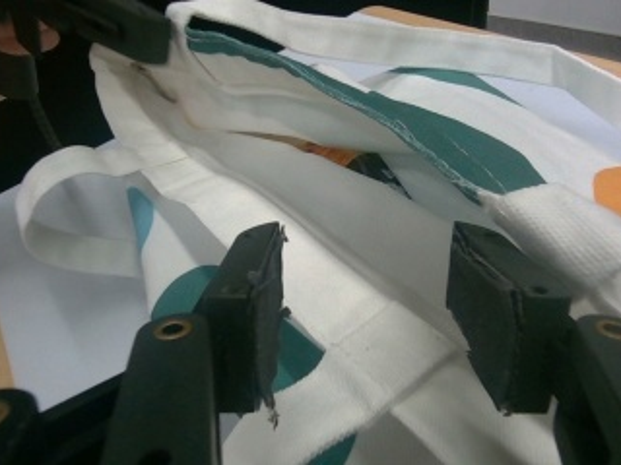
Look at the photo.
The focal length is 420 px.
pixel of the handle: column 561, row 231
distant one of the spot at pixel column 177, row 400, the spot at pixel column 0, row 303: spot at pixel column 0, row 303
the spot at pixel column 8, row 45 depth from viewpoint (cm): 25
